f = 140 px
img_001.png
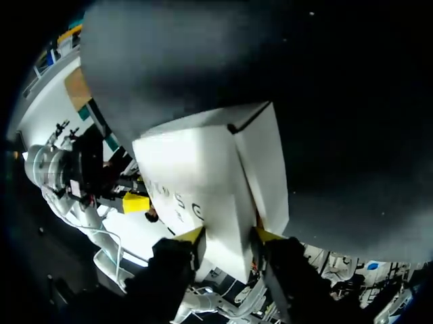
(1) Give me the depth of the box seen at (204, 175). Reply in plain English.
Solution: Its depth is about 0.087 meters.
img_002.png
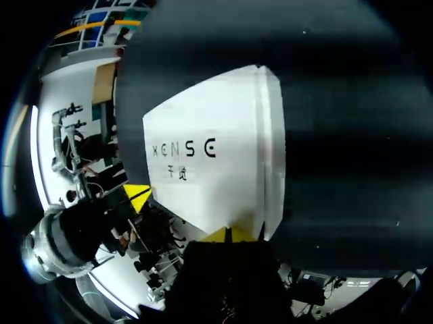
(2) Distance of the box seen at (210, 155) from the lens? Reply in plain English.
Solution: The box seen at (210, 155) sits about 0.107 meters away.
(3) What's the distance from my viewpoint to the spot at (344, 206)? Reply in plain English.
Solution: The camera is 0.098 meters from the spot at (344, 206).
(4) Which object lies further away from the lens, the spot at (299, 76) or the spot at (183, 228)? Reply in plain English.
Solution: The spot at (183, 228) is the farther one.
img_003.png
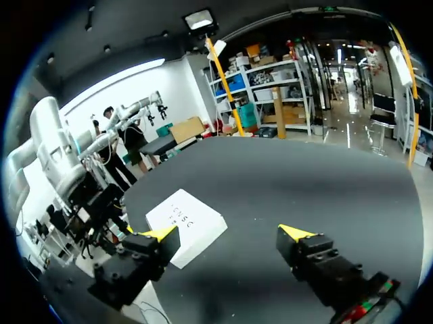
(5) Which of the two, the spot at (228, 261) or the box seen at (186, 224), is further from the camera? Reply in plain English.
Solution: The box seen at (186, 224) is the farther one.
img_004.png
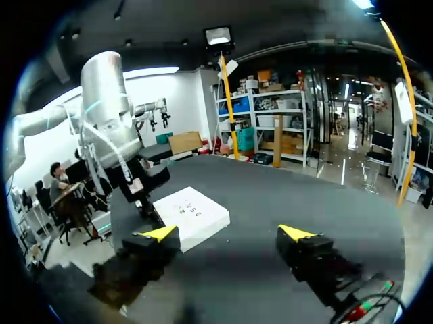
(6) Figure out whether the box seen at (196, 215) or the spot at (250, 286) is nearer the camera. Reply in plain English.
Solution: I'd say the spot at (250, 286).
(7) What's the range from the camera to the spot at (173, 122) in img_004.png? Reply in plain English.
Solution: About 3.232 meters from the camera.
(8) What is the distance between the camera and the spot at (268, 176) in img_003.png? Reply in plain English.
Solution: Somewhere near 0.416 meters.
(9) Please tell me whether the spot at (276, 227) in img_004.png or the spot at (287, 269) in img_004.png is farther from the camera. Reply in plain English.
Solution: The spot at (276, 227) in img_004.png is farther.
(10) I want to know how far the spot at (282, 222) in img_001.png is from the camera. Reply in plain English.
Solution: Its depth is about 0.135 meters.
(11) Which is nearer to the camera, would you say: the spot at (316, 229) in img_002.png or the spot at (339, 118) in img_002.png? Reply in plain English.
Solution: The spot at (339, 118) in img_002.png, by the look of it.
